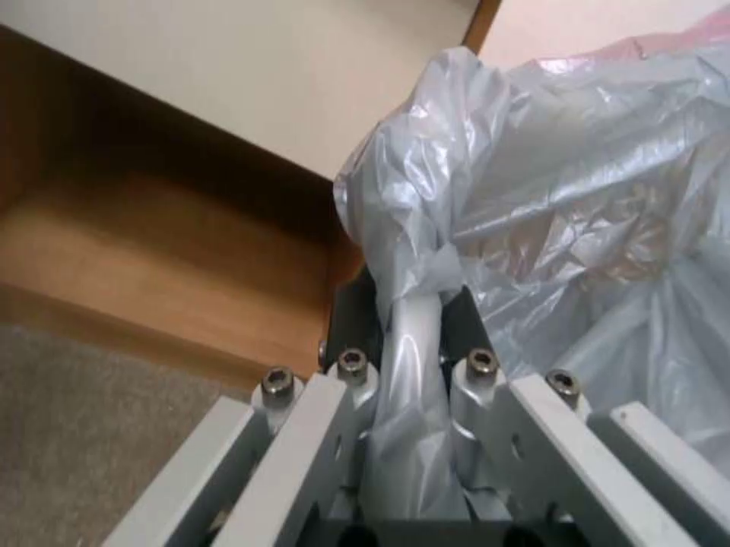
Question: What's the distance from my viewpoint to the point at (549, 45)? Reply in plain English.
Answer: From the lens, the point at (549, 45) is about 22.2 inches away.

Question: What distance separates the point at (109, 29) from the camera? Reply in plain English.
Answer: In this image, the depth of the point at (109, 29) is roughly 9.6 inches.

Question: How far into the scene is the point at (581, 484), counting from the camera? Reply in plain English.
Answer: The picture puts the point at (581, 484) at a depth of 2.6 inches.

